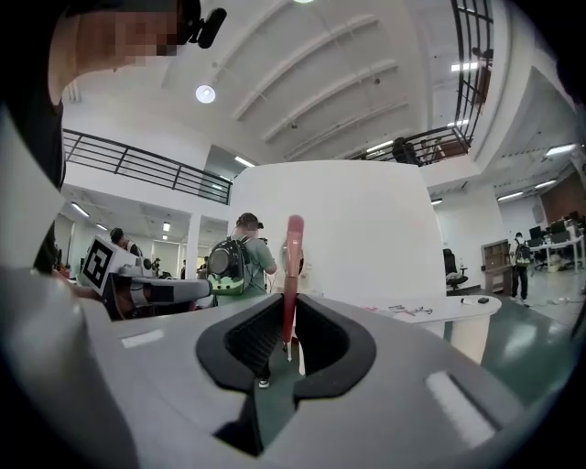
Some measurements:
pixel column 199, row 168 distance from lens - 3.4 meters
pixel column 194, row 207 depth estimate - 2.9 meters
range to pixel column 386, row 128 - 4.1 meters
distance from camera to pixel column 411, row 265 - 1.0 meters
